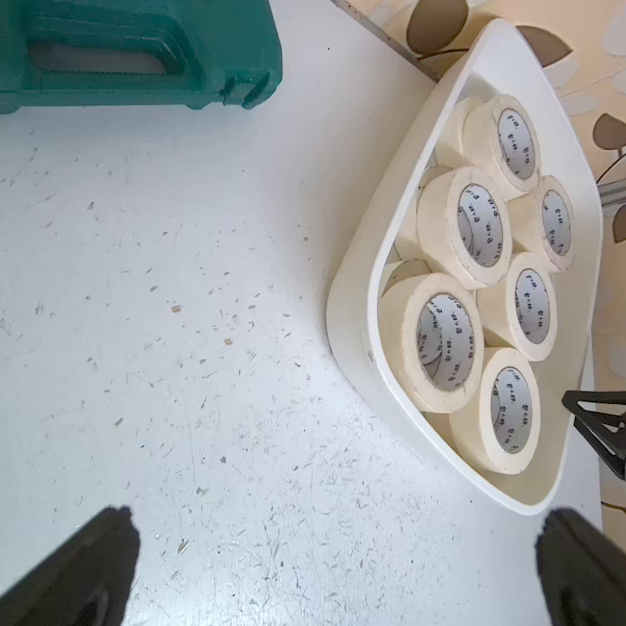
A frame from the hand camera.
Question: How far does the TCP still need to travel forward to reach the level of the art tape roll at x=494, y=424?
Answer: Close to 23.9 cm.

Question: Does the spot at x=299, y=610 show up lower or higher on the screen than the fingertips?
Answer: In the frame, the spot at x=299, y=610 appears lower than the fingertips.

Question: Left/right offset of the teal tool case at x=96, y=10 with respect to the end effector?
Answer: Looks like 14.1 cm to the left.

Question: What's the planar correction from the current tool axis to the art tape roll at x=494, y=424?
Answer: Go 14.7 cm to the right and 19.8 cm down.

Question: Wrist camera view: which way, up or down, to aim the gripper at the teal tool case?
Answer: Should be up.

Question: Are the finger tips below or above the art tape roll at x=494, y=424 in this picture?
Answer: In the picture, the finger tips are below the art tape roll at x=494, y=424.

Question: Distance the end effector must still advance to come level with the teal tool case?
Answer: It's 22.5 cm.

